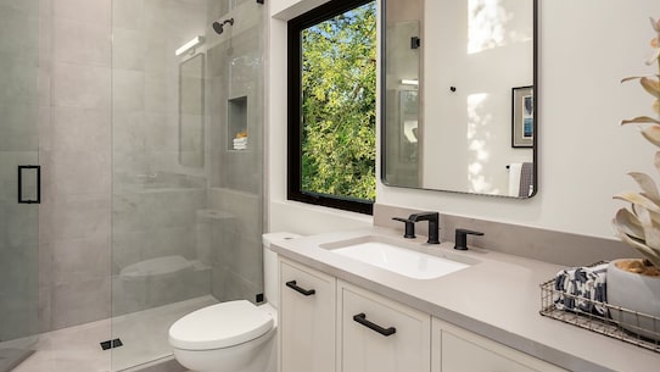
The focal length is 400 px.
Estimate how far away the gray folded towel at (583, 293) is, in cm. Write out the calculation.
Endpoints: (553, 290), (606, 290)
Real span ≈ 10.5 cm
Apparent span = 606 - 553 = 53 px
Distance = focal length * real span / apparent span = 400 * 10.5 / 53 = 79.2 cm
